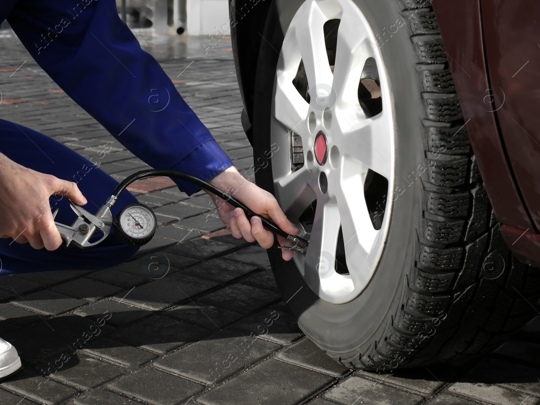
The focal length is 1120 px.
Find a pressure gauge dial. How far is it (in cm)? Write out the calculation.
Position in the image: (136, 224)
Edges: (118, 236), (153, 211)
Size in the image = sqrt((153 - 118)^2 + (236 - 211)^2) = 43 px
Real size: about 5.6 cm
Depth = focal length * real size / size in the image = 1120 * 5.6 / 43 = 145.9 cm
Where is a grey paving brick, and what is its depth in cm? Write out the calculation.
Position in the image: (216, 357)
Edges: (155, 365), (278, 344)
Size in the image = sqrt((278 - 155)^2 + (365 - 344)^2) = 125 px
Real size: about 16.7 cm
Depth = focal length * real size / size in the image = 1120 * 16.7 / 125 = 149.6 cm
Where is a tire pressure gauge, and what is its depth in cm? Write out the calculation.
Position in the image: (143, 217)
Edges: (53, 215), (304, 239)
Size in the image = sqrt((304 - 53)^2 + (239 - 215)^2) = 252 px
Real size: about 33.1 cm
Depth = focal length * real size / size in the image = 1120 * 33.1 / 252 = 147.1 cm
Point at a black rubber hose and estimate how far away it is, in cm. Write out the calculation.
Position in the image: (210, 189)
Edges: (137, 172), (308, 243)
Size in the image = sqrt((308 - 137)^2 + (243 - 172)^2) = 185 px
Real size: about 25.0 cm
Depth = focal length * real size / size in the image = 1120 * 25.0 / 185 = 151.4 cm
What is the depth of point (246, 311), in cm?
164.3
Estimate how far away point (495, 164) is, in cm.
120.0
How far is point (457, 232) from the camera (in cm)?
125.4
